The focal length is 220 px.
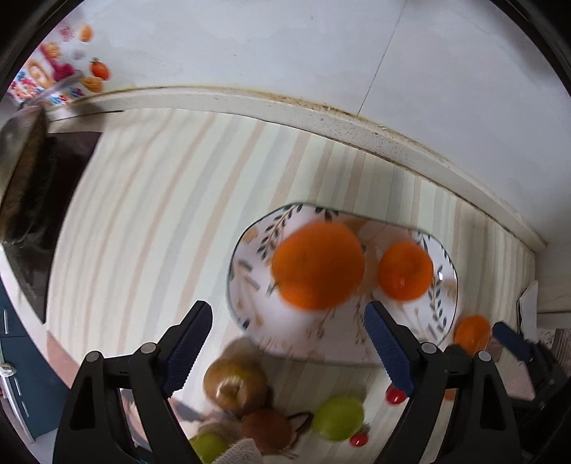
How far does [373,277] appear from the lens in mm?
236

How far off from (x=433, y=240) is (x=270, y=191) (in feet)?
0.696

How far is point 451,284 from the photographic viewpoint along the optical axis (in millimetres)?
219

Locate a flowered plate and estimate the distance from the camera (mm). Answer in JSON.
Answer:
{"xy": [313, 335], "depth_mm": 219}

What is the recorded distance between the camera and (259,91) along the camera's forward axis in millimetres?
239

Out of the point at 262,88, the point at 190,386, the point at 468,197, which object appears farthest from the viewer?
the point at 468,197

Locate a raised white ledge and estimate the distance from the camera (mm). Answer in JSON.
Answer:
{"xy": [321, 118], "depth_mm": 247}

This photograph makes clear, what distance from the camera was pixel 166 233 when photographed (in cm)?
24.5

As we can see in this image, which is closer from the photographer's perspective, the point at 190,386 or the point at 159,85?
the point at 190,386

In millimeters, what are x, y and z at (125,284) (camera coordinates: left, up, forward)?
(215, -56, 230)

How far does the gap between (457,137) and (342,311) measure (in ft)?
0.854

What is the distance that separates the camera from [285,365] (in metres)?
0.221

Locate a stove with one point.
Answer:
(68,172)

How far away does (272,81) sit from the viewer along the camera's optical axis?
21.8 cm

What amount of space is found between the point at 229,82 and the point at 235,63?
38mm

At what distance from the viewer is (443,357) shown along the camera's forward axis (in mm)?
60

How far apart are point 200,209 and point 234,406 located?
22.4cm

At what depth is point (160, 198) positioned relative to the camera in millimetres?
253

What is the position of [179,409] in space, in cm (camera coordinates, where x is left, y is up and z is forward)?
(14.1, -22.0, 20.0)

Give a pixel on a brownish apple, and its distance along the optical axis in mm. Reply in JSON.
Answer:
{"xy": [234, 385], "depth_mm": 164}
